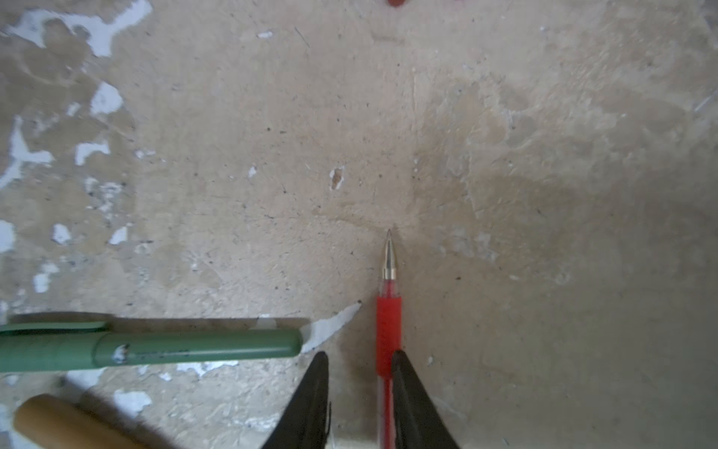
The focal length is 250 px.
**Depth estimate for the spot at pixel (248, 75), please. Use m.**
about 0.115 m

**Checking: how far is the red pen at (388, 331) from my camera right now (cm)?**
about 10.2 cm

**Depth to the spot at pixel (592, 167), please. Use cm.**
about 11.1 cm

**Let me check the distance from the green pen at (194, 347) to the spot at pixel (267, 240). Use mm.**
about 48 mm

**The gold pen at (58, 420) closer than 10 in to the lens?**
yes

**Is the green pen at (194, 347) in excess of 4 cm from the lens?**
yes

